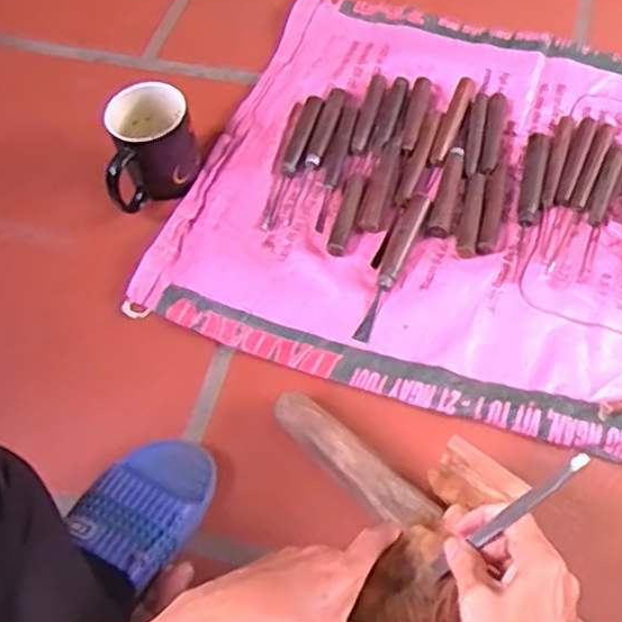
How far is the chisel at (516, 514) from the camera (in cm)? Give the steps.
Opposite edges: (432, 574), (587, 454)
Real size ≈ 12.6 cm
Size in the image = sqrt((587 - 432)^2 + (574 - 454)^2) = 196 px
Focal length ≈ 760 px
Distance = focal length * real size / size in the image = 760 * 12.6 / 196 = 48.9 cm
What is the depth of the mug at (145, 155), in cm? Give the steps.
Opposite edges: (138, 82), (138, 211)
Real size ≈ 13.6 cm
Size in the image = 211 - 82 = 129 px
Distance = focal length * real size / size in the image = 760 * 13.6 / 129 = 80.1 cm
